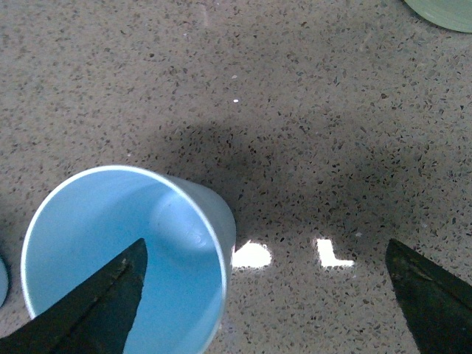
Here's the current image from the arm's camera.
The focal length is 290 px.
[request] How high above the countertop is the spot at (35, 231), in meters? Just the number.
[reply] 0.081
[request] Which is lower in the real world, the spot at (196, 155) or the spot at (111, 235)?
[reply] spot at (196, 155)
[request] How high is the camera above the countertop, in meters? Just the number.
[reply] 0.175
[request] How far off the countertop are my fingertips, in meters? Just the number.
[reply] 0.075
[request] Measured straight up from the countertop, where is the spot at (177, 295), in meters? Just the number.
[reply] 0.029
